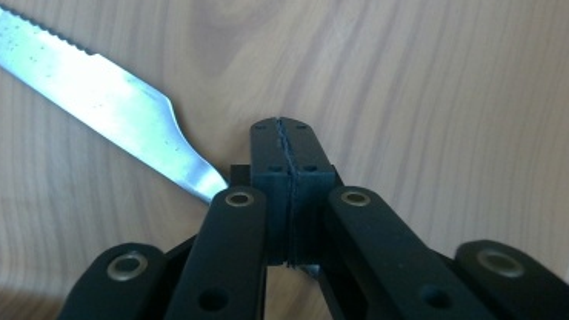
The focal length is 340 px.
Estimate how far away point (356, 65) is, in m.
0.110
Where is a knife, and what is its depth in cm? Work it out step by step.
Position in the image: (122, 108)
Edge pixels: (60, 107), (95, 55)
Size in the image = √((95 - 60)² + (107 - 55)²) = 63 px
Physical size ≈ 2.0 cm
Depth = focal length × physical size / size in the image = 340 × 2.0 / 63 = 10.8 cm
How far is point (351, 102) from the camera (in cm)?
11.1
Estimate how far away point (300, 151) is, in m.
0.085
